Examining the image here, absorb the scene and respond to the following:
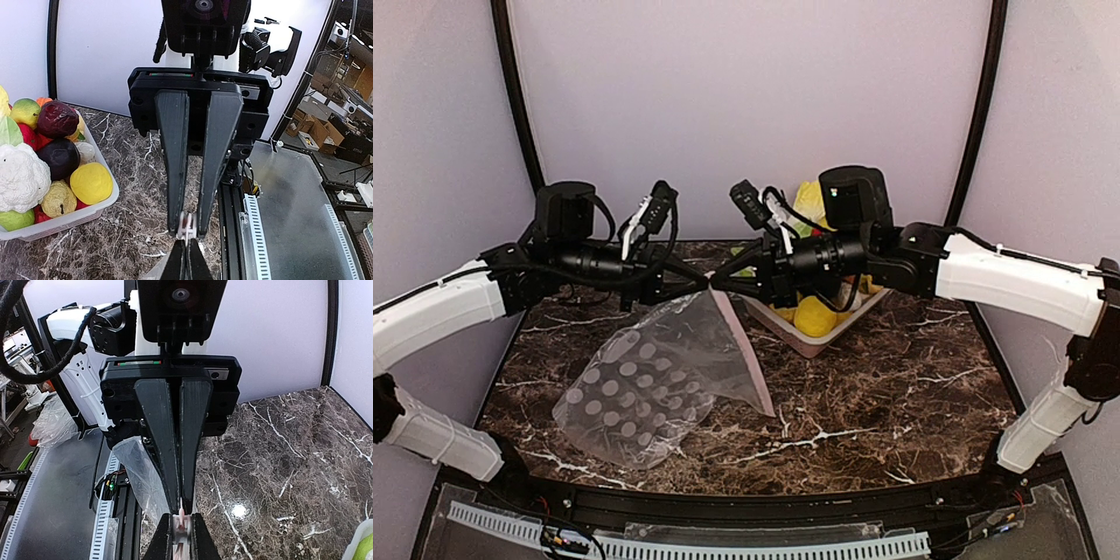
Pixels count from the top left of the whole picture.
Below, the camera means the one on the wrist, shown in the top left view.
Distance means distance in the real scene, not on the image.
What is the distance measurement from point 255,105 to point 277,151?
2.526ft

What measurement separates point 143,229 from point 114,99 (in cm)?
55.7

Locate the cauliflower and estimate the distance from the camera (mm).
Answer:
(20,175), 221 mm

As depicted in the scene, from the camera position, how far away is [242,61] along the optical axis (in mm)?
214

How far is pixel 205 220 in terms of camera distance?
92 mm

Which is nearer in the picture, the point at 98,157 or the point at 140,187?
the point at 98,157

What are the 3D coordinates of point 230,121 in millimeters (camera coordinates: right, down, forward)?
(26, -10, 106)

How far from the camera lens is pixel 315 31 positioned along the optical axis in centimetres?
54.9

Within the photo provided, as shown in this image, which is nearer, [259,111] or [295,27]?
[259,111]

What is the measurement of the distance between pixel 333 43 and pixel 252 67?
2.106 feet

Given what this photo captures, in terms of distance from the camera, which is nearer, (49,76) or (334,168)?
(49,76)

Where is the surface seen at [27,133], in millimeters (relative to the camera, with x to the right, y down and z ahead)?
(-284, -14, 291)

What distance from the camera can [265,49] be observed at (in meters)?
0.22

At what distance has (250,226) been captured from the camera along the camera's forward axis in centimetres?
47.3

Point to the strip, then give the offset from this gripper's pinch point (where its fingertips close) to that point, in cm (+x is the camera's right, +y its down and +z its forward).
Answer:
[186, 226], offset (0.0, -1.2, 0.0)

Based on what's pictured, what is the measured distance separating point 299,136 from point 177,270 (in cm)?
341.4

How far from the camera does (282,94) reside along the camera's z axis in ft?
2.35

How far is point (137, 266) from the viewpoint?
1.107 ft

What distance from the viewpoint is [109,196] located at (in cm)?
33.5
